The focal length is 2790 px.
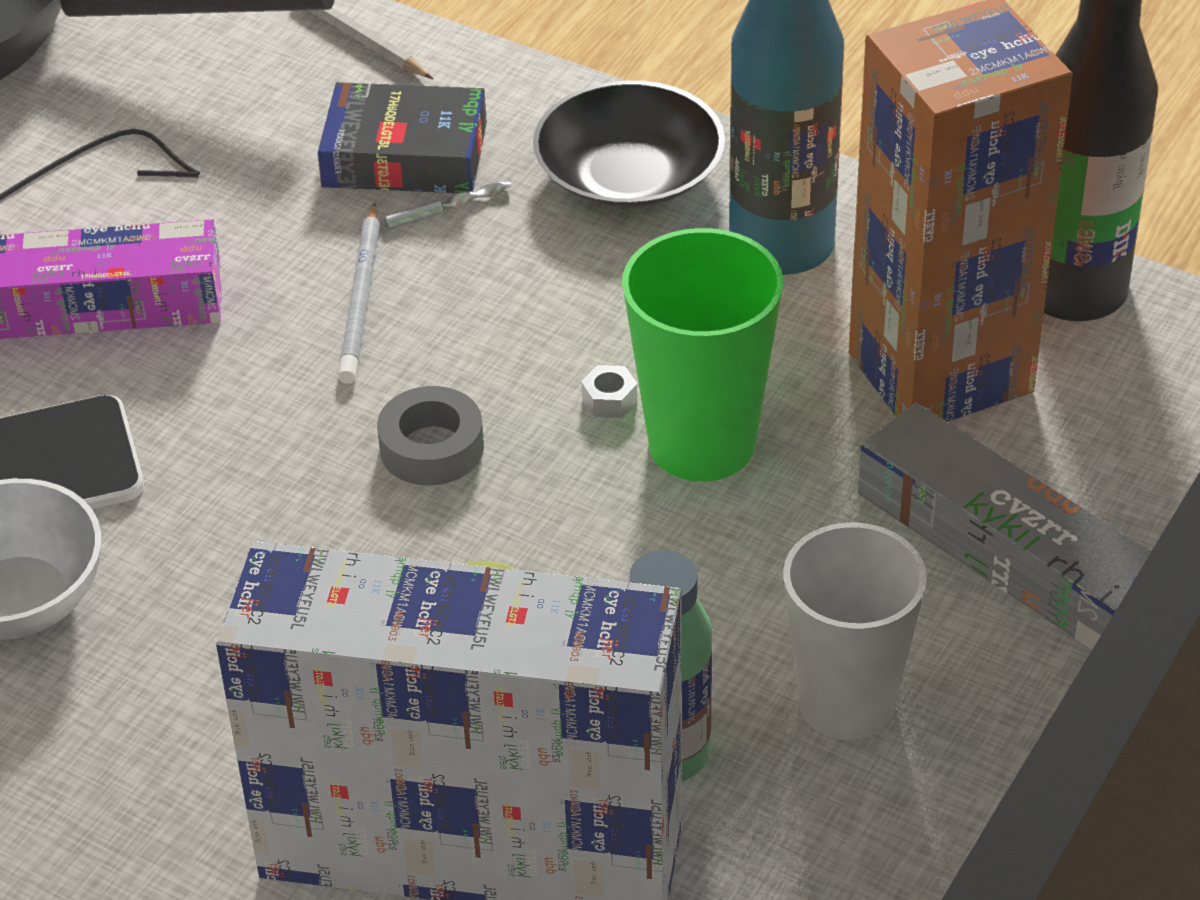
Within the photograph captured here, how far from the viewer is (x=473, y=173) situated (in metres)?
1.61

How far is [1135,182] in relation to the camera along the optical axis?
1.46 m

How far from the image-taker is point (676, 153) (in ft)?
5.33

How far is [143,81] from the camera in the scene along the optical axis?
1.69 metres

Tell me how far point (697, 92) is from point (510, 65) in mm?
1357

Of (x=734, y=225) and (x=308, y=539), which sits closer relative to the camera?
(x=308, y=539)

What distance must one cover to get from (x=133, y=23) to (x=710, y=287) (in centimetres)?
49.6

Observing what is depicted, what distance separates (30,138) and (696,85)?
4.824 ft

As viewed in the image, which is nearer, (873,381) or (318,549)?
(318,549)

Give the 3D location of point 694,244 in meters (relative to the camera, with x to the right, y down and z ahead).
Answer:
(0.048, -0.104, 1.413)

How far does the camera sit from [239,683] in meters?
1.17

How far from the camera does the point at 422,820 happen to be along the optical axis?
122.0 cm

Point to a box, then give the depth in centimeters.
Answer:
(455, 727), 117.0 centimeters

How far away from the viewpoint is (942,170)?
4.398 feet

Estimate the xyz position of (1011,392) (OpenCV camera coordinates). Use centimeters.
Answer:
(21.7, -3.0, 147.6)

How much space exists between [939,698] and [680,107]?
1.476 feet

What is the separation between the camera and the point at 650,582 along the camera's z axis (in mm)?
1232

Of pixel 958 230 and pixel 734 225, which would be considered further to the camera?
pixel 734 225
